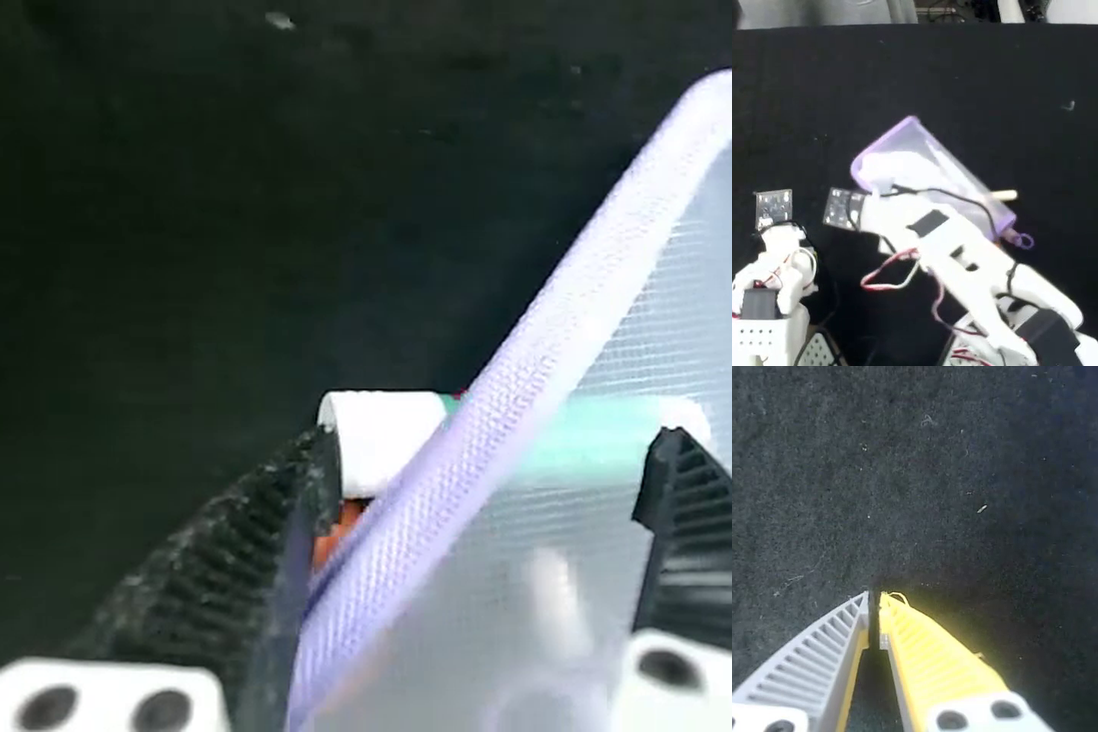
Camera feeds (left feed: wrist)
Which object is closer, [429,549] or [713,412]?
[429,549]

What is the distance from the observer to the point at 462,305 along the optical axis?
0.149 metres

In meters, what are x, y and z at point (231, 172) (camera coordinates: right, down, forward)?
(-0.026, -0.037, 0.135)

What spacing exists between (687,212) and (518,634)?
0.342 ft

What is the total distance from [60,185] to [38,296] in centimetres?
2.1

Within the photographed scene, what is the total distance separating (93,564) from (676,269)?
5.57 inches

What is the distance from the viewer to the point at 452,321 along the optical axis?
149 millimetres

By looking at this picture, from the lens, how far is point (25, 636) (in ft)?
0.457

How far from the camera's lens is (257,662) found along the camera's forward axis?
0.083 metres

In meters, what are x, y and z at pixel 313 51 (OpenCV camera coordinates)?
(-0.010, -0.061, 0.134)

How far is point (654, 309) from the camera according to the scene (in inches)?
6.30

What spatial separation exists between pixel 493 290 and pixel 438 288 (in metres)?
0.013

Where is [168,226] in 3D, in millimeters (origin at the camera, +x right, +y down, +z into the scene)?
(-37, -27, 134)

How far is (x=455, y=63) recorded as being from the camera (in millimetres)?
140

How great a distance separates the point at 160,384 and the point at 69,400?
16 mm

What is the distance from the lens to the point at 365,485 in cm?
13.1

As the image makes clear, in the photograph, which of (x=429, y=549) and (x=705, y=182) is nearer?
(x=429, y=549)

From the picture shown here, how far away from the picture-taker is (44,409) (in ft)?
0.439

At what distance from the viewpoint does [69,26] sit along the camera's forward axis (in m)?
0.125

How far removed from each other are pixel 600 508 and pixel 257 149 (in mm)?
108
